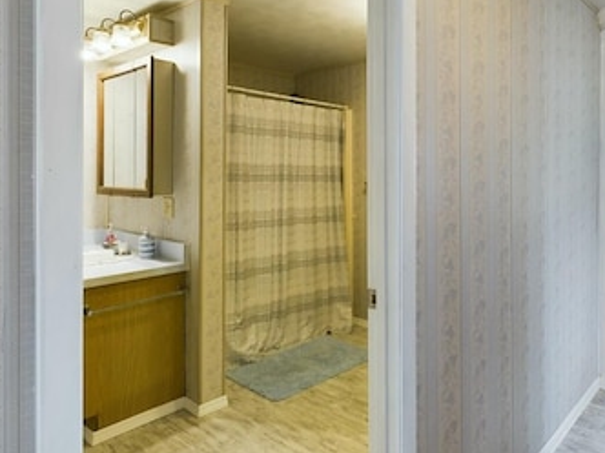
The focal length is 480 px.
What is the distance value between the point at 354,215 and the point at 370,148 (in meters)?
3.07

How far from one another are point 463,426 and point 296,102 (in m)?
2.74

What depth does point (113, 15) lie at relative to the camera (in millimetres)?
3090

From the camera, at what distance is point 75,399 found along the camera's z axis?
30.7 inches

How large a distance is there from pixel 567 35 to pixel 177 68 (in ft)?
7.20

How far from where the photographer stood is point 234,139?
3332 mm

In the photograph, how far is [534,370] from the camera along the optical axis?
203 cm

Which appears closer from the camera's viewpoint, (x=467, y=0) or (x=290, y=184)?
(x=467, y=0)

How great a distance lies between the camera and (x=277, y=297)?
146 inches

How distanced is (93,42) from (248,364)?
234cm

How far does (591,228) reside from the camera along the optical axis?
2605mm

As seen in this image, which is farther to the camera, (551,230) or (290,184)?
(290,184)

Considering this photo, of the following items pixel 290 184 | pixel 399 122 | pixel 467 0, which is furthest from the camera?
pixel 290 184

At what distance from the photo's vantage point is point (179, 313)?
292cm

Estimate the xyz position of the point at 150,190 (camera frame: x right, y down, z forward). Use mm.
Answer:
(-838, -227, 2844)

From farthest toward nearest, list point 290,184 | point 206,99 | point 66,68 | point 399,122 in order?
point 290,184, point 206,99, point 399,122, point 66,68

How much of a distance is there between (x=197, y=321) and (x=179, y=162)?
0.91m

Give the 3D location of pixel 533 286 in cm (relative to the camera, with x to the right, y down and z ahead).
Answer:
(101, 26, 198)

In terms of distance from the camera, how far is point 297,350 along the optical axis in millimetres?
3744

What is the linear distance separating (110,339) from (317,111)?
2.28 meters

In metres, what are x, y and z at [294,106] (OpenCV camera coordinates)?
(-0.04, -0.96, 3.71)

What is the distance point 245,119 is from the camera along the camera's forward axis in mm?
3402

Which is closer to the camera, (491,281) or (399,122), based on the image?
(399,122)
